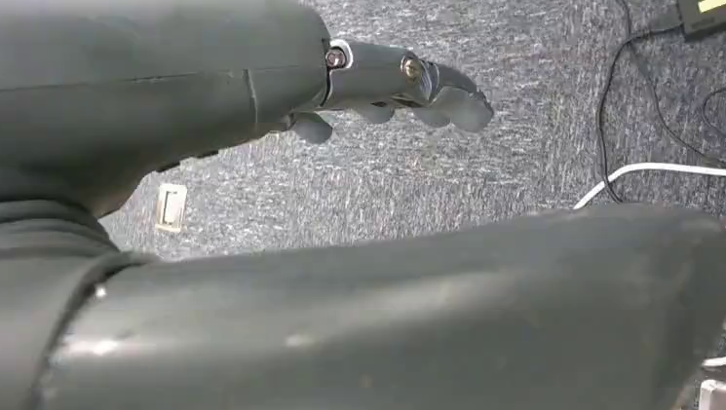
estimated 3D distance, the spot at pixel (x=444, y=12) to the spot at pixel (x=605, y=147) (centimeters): 35.4
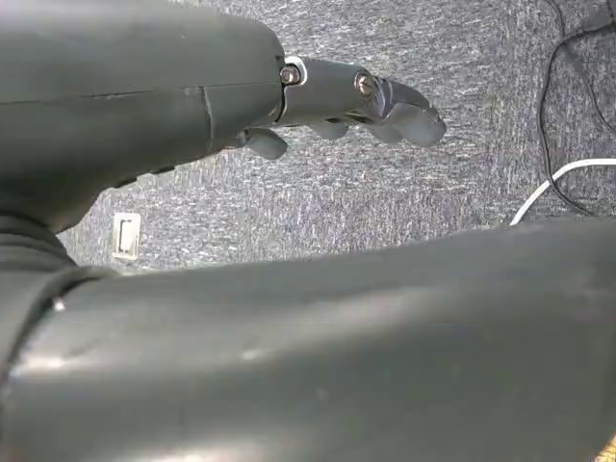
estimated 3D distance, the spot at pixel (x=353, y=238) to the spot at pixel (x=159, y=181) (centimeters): 54.0
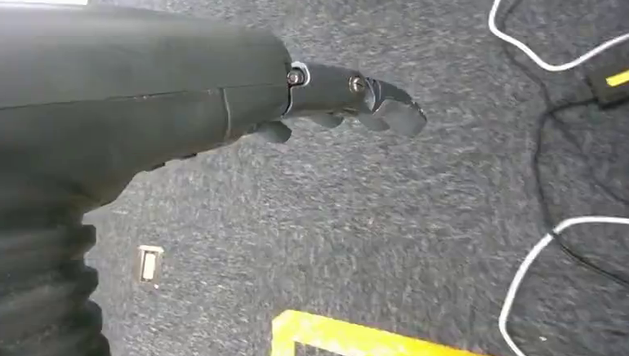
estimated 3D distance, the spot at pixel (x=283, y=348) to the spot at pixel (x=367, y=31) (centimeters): 66.9
